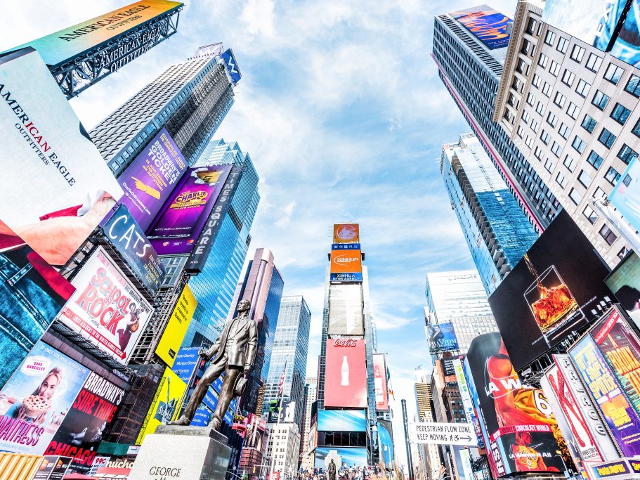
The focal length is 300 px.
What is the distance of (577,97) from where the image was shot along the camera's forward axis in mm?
27426

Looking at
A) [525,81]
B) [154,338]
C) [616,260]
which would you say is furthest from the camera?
[525,81]

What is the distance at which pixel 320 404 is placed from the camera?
55.2 metres

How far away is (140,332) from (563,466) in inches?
1488

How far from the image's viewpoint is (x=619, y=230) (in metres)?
11.5

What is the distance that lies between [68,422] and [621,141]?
1761 inches

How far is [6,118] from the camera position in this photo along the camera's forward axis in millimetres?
14275

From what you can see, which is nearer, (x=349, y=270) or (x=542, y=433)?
(x=542, y=433)

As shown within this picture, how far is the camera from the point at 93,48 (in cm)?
3604

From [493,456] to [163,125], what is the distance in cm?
8722

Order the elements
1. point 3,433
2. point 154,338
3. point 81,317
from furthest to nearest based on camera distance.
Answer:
point 154,338, point 81,317, point 3,433

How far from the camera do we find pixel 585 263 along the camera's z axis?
58.6ft

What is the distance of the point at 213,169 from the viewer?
33491 millimetres

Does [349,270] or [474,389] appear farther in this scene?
[349,270]

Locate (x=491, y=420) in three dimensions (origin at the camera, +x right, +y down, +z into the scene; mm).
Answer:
(18607, 19533, 31496)

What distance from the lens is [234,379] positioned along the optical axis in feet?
20.1

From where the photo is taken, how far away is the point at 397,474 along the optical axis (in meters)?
9.03

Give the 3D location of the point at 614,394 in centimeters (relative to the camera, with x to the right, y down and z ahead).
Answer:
(1512, 793, 1471)

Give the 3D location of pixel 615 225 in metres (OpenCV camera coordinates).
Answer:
(12.14, -0.57, 11.76)

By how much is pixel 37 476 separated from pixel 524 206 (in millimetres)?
65044

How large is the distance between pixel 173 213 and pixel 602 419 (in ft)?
113

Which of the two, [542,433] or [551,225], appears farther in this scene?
[542,433]

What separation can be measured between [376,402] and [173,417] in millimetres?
52527
